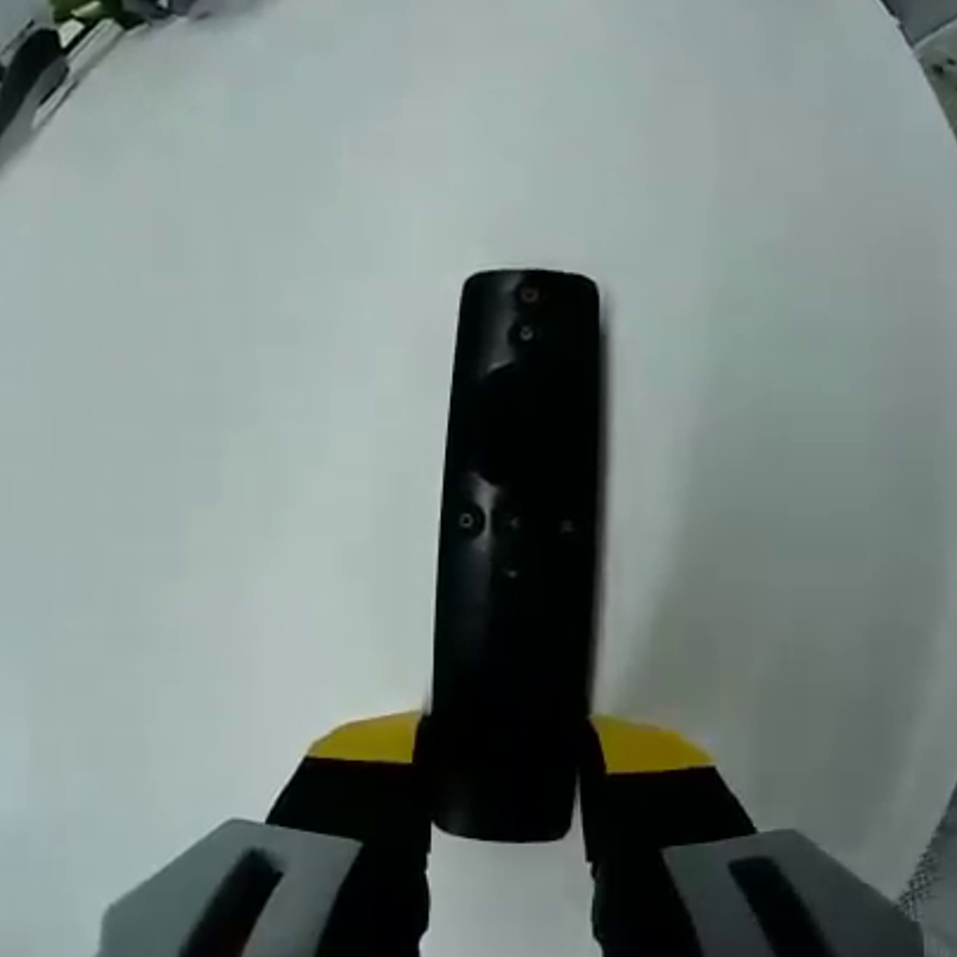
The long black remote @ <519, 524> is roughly 1.4 inches across.
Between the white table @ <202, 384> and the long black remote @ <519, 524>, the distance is 4.6 inches.
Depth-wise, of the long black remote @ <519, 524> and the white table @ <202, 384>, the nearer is the long black remote.
